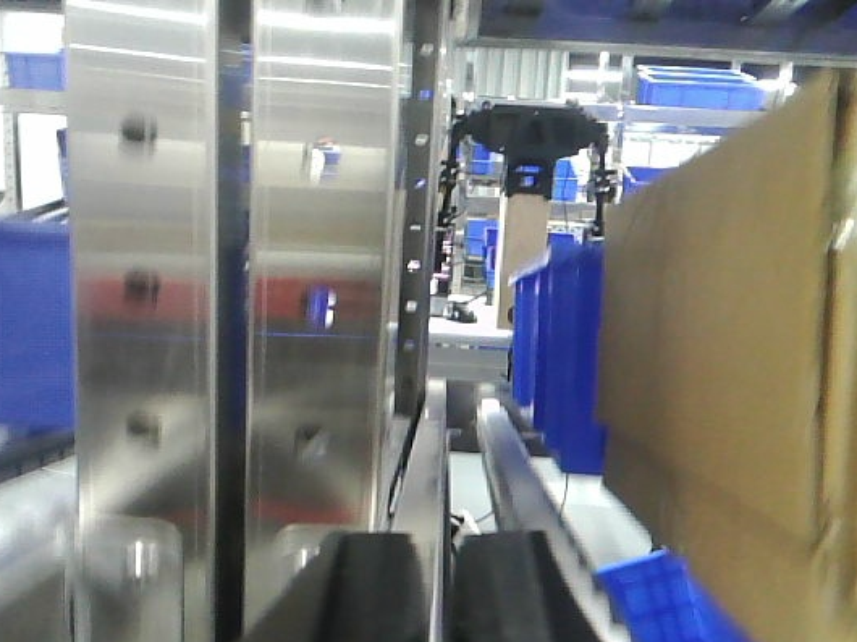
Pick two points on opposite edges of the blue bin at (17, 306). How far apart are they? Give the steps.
Physical size ≈ 17.3 cm
Edges: (17, 225), (17, 424)
Size in pixels = 424 − 225 = 199 px
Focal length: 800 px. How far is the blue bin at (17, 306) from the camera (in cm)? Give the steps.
Distance from the camera = focal length × physical size ÷ size in pixels = 800 × 17.3 ÷ 199 = 69.5 cm
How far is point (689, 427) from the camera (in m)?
0.377
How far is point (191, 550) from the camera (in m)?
0.274
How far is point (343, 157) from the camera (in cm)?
25.5
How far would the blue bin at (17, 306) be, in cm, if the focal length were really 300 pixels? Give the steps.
Distance from the camera = focal length × physical size ÷ size in pixels = 300 × 17.3 ÷ 199 = 26.1 cm
